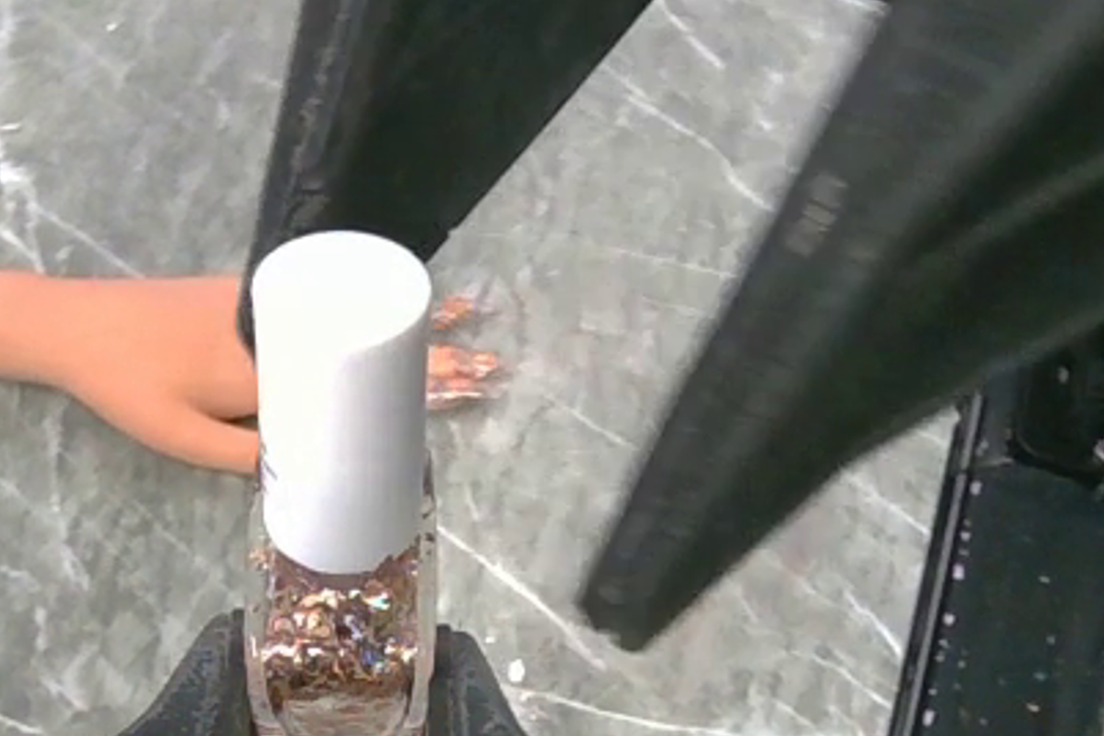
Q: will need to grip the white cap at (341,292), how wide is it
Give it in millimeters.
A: 14 mm
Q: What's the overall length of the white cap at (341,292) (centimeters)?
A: 3.1 cm
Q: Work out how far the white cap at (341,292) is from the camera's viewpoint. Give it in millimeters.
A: 99 mm
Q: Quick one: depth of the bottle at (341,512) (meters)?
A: 0.108 m
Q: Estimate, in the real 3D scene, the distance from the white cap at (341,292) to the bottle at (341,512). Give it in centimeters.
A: 2.1 cm
